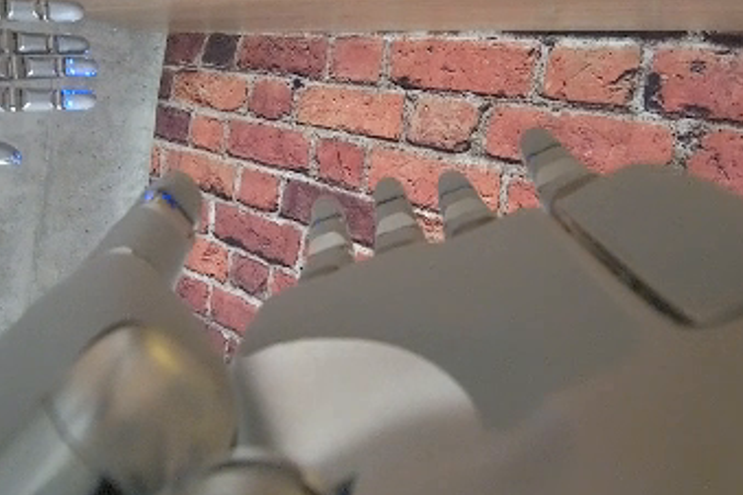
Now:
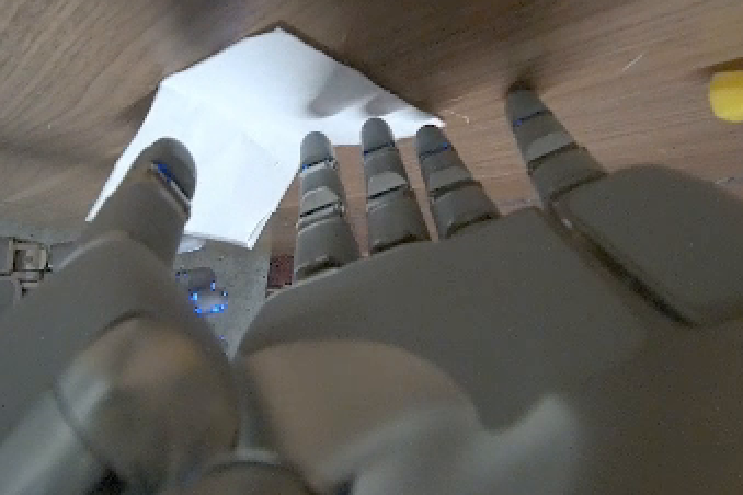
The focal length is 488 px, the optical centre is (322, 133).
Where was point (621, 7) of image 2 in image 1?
out of view
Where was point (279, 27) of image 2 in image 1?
out of view
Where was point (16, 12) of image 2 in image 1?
out of view
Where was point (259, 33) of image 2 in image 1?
out of view
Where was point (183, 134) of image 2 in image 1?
out of view
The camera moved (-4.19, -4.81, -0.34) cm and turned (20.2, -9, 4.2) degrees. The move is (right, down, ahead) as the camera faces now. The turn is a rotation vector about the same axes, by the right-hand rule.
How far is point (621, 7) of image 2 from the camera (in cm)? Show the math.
In image 1: out of view, so can't triangulate
Estimated depth: about 13.5 cm
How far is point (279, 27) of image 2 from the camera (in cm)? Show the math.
In image 1: out of view, so can't triangulate
Estimated depth: about 15.8 cm
